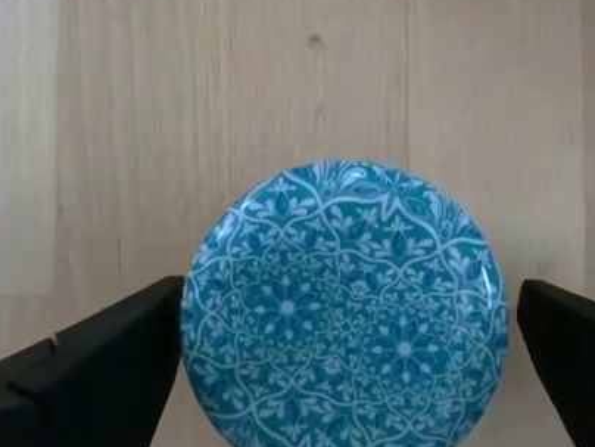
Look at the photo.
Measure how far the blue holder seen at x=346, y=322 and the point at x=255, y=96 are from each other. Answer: 6.8 cm.
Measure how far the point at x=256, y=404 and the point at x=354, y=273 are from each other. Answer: 3.0 cm.
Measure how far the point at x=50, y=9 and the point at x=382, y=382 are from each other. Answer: 12.6 cm.
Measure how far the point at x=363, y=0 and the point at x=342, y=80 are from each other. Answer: 2.2 cm.
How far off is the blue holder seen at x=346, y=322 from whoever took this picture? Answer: 8.6 cm.
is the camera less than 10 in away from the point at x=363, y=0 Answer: Yes.
